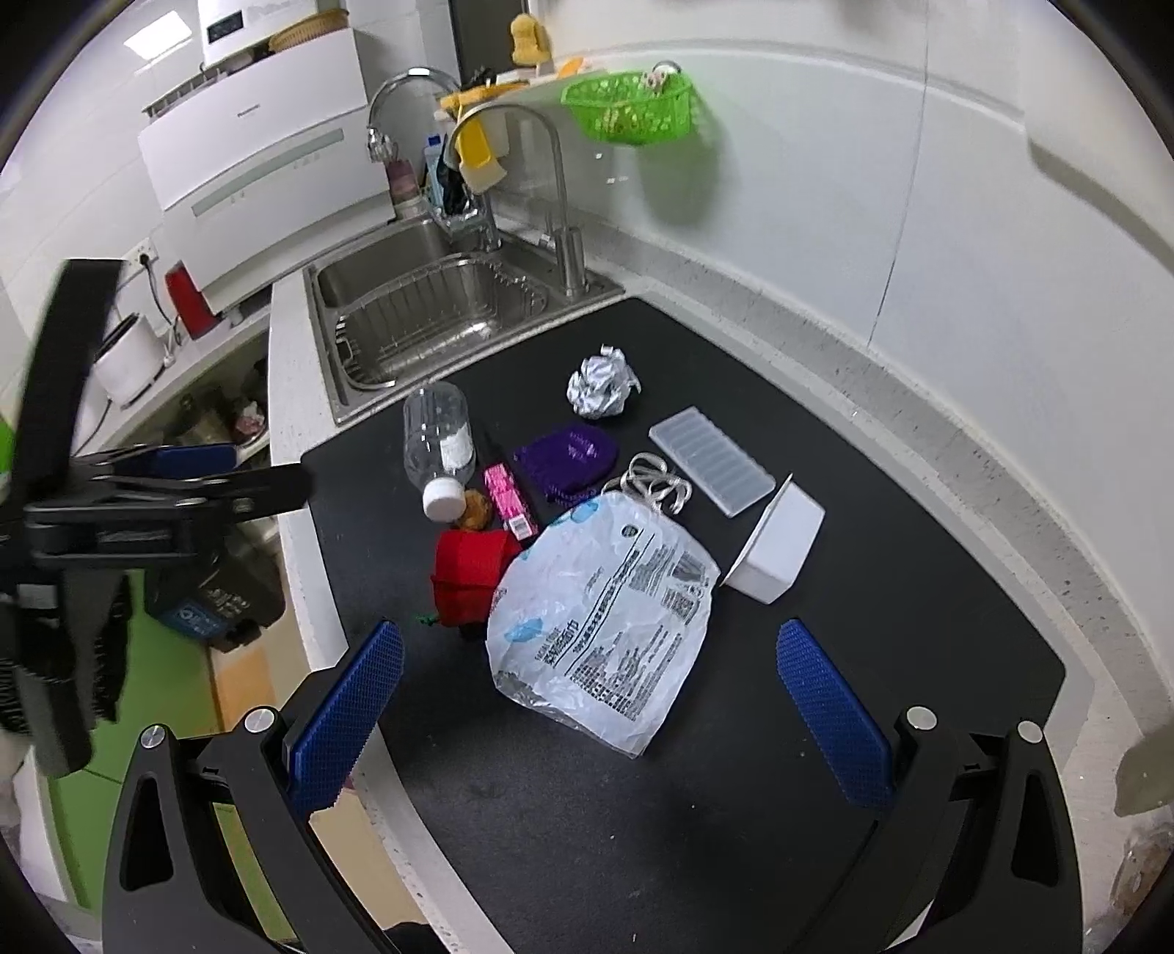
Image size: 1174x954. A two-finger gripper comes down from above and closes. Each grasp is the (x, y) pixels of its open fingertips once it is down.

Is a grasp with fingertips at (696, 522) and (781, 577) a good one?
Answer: No

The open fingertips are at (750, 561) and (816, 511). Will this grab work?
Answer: No

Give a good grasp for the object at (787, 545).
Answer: [[743, 530], [813, 573]]

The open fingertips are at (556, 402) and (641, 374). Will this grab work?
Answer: Yes

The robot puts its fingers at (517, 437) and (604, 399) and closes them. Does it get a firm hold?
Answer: No

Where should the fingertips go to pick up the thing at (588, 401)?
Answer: [[566, 381], [643, 405]]

